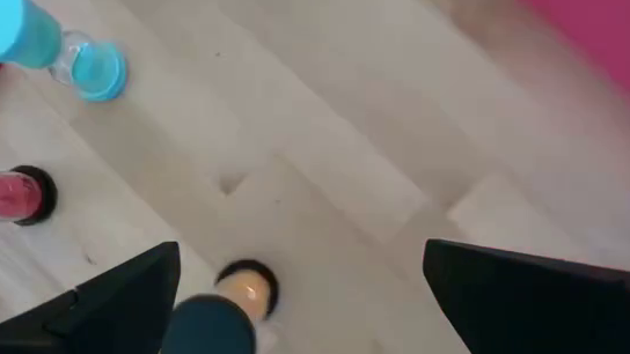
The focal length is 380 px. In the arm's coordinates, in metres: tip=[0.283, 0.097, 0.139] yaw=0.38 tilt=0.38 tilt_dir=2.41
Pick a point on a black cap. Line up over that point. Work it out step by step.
Black cap: pixel (206, 341)
Where the gripper would land: (325, 216)
Error right in the image ~ -0.049 m
Error up in the image ~ -0.049 m
Image right, in the arm's axes = (cos(yaw), sin(yaw)) = (cos(0.38), sin(0.38)) = (0.929, 0.371)
Image up, in the arm's axes = (-sin(yaw), cos(yaw)) = (-0.371, 0.929)
Move = error right * image right + error up * image up = -0.049 * (0.929, 0.371) + (-0.049) * (-0.371, 0.929) = (-0.027, -0.064) m
Goal = tip + move = (0.283, 0.097) + (-0.027, -0.064) = (0.256, 0.033) m
Distance to move = sqrt((-0.027)**2 + (-0.064)**2) = 0.069 m
Already lined up (within 0.02 m)? 0.069 >= 0.02, so no
